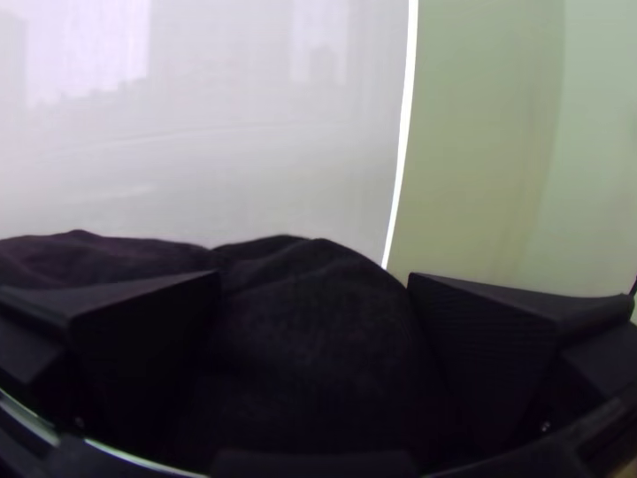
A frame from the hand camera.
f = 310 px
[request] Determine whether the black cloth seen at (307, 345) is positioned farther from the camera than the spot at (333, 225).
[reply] no
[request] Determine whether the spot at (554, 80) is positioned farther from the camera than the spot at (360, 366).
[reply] yes
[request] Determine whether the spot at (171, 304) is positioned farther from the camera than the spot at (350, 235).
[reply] no
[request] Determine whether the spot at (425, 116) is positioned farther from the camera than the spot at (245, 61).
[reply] yes
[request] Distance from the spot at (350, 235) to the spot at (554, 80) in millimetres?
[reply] approx. 1087 millimetres
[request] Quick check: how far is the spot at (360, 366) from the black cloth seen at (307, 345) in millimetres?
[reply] approx. 17 millimetres
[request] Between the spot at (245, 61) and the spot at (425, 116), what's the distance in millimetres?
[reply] approx. 385 millimetres
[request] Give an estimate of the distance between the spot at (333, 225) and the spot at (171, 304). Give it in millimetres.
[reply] approx. 513 millimetres
